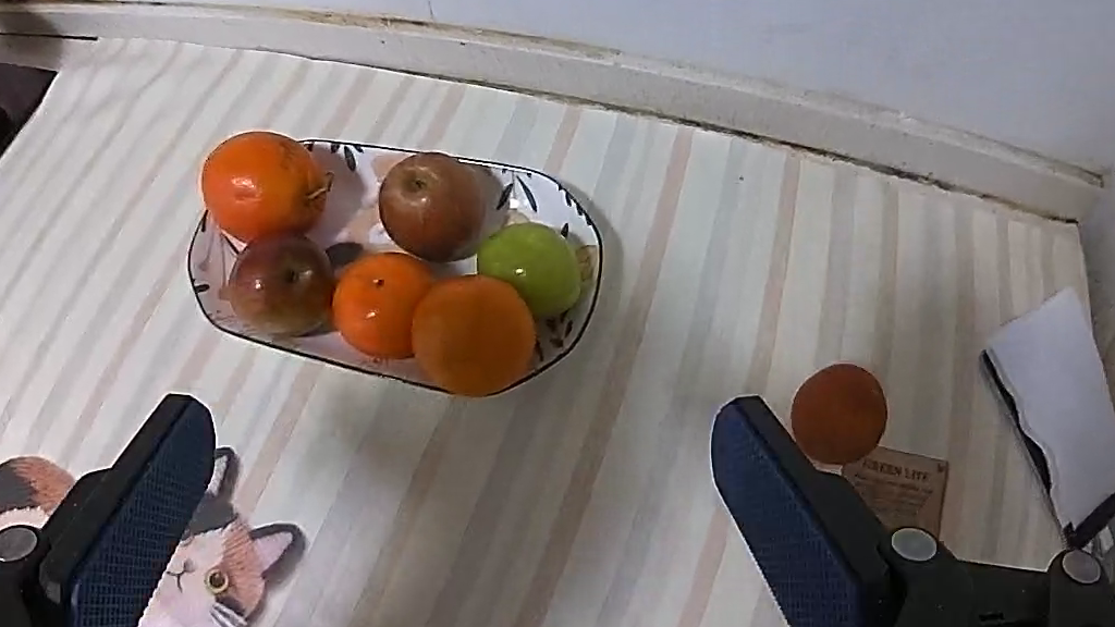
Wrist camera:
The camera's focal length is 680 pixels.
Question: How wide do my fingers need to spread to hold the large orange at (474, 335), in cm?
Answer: I'd estimate 6 centimetres.

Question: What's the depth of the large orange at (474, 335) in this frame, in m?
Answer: The camera is 0.32 metres from the large orange at (474, 335).

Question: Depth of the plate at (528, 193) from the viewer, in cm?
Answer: About 42 centimetres.

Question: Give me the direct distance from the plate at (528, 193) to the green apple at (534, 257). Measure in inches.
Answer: Somewhere around 3 inches.

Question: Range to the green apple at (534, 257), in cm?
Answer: It's 36 centimetres away.

